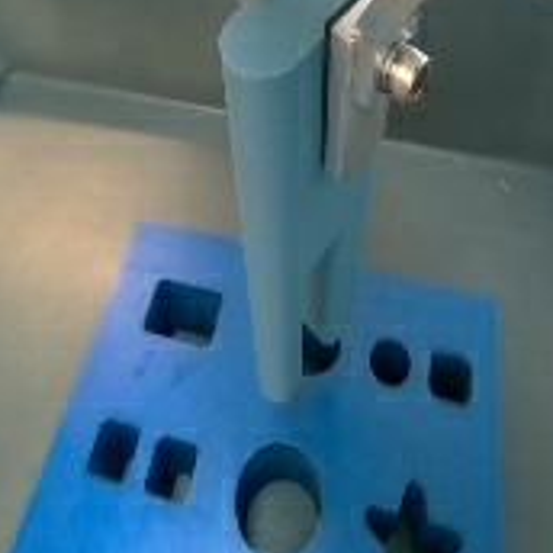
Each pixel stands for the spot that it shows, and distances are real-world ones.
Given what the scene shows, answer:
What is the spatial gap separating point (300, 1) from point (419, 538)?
0.722 feet

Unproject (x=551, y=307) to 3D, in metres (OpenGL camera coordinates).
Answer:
(0.194, -0.016, -0.348)

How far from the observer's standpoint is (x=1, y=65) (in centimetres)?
47.5

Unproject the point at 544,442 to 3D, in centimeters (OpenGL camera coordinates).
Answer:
(16.6, -7.6, -31.0)

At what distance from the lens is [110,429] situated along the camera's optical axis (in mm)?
280

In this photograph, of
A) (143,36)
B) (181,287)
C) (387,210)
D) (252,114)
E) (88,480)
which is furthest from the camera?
(143,36)

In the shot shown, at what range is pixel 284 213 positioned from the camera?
147mm

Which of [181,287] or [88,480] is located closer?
[88,480]

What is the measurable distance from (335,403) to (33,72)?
0.387 m

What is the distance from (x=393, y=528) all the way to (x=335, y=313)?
10.2 cm

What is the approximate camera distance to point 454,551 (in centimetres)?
24.8

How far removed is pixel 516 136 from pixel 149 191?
0.298 metres

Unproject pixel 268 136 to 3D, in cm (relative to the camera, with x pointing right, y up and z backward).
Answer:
(-0.2, 2.7, -12.6)

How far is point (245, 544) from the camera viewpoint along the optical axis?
0.248 meters

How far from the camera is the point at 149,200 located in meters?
0.404

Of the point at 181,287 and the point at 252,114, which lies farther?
the point at 181,287

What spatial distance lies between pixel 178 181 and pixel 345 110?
0.988 ft

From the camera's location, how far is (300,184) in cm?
14.3

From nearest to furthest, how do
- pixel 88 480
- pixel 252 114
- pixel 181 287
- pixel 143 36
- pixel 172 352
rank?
pixel 252 114 < pixel 88 480 < pixel 172 352 < pixel 181 287 < pixel 143 36

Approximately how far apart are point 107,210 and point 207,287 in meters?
0.138

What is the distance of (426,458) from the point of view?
261 millimetres

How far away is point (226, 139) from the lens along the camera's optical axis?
429mm

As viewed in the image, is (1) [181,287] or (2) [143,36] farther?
(2) [143,36]
